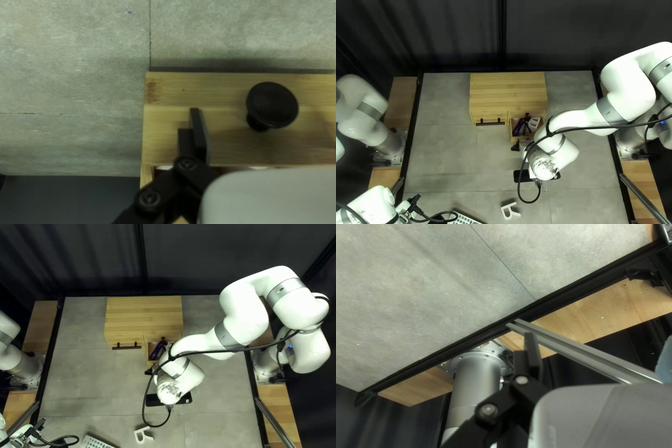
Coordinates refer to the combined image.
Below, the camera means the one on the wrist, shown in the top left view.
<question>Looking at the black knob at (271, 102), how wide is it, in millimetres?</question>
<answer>roughly 34 millimetres</answer>
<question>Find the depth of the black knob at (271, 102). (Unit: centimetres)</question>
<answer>roughly 16.3 centimetres</answer>
